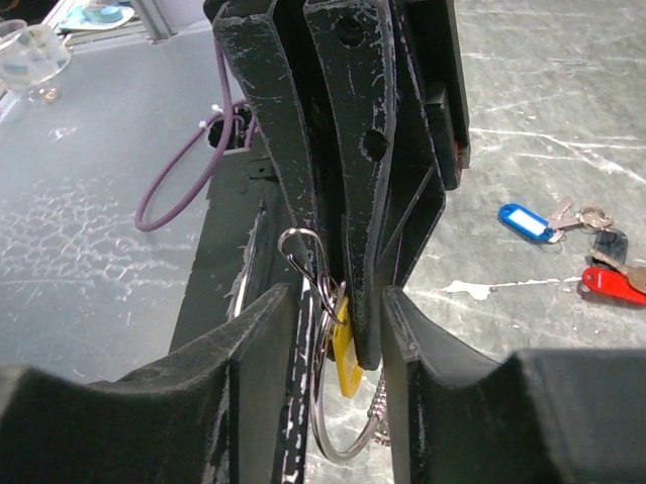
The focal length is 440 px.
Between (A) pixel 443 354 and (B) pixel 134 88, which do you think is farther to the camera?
(B) pixel 134 88

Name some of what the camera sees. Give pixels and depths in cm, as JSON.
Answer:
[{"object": "dark tag", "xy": [611, 245], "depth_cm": 32.3}, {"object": "blue-tagged key", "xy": [524, 222], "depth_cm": 35.2}, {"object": "red-tagged key", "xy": [616, 285], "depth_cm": 30.0}, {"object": "yellow-tagged key", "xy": [346, 353], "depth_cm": 15.1}]

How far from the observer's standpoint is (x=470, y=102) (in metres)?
0.465

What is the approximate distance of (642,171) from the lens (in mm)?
360

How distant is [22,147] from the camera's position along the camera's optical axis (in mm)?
615

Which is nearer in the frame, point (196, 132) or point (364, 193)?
point (364, 193)

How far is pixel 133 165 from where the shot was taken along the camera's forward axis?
529mm

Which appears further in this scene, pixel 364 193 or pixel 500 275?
pixel 500 275

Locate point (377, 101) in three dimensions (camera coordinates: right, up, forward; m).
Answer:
(0.016, 0.040, 0.123)

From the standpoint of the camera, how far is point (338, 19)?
11.2cm

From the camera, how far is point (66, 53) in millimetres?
756

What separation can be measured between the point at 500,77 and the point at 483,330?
0.312m

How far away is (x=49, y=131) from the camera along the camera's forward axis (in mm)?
624

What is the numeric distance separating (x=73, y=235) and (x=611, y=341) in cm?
50.3

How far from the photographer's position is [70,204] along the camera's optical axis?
51.2cm

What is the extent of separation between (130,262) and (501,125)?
1.283ft

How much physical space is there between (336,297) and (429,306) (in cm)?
20.3

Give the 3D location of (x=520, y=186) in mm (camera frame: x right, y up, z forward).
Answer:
(178, 50, 382)
